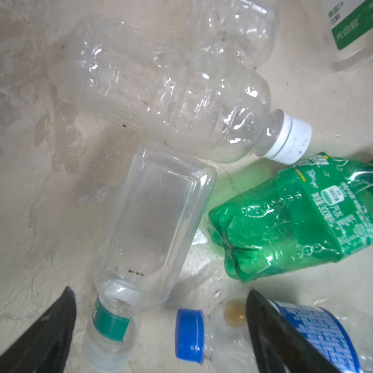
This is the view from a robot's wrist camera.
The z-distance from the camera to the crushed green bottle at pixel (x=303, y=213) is 15.8 cm.
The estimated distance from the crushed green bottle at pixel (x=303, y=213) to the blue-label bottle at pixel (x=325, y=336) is 7.5 cm.
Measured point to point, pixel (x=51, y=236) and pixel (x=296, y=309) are 20.6 cm apart.
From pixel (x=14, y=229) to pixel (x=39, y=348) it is 15.6 cm.
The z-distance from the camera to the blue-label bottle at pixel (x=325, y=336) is 15.3 cm.
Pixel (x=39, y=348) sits 6.2 cm from the camera.
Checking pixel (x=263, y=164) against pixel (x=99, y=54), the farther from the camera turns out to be pixel (x=263, y=164).
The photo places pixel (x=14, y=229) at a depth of 17.2 cm.
